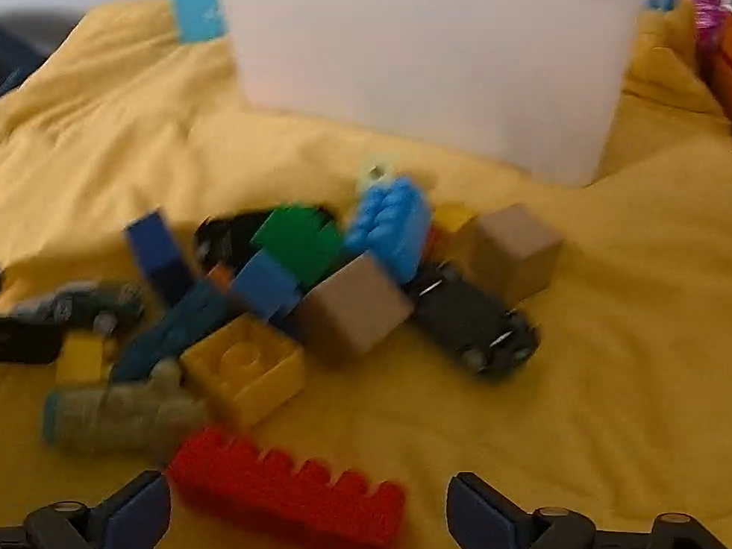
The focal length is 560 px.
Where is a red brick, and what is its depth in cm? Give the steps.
Location: (287, 500)
Edges: (172, 459), (401, 534)
Apparent span = sqrt((401 - 172)^2 + (534 - 459)^2) = 241 px
True span: about 7.2 cm
Depth = focal length * true span / apparent span = 560 * 7.2 / 241 = 16.7 cm
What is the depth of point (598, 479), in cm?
16.8
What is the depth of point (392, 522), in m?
0.15
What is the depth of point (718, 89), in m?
0.34
